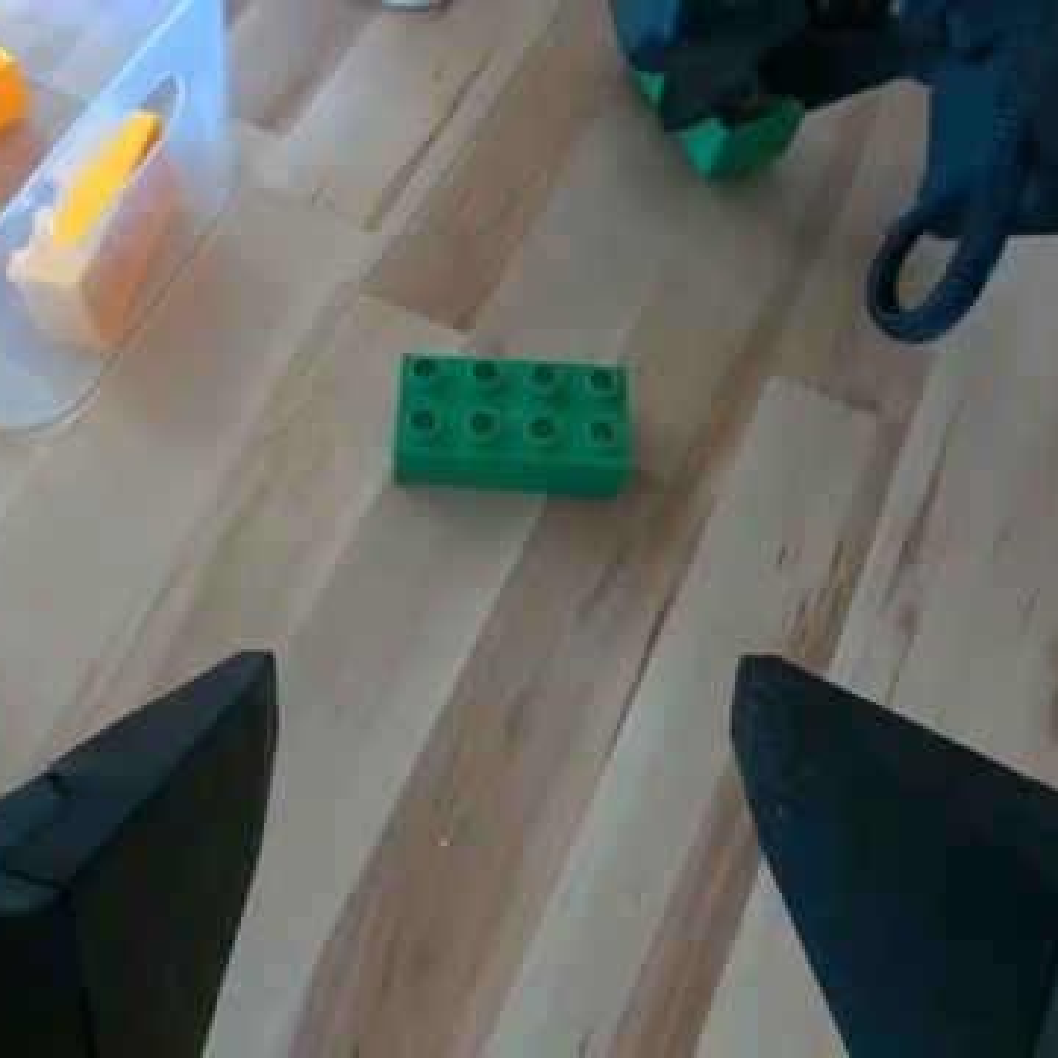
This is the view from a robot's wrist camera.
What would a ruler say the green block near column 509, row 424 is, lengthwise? Approximately 0.062 m.
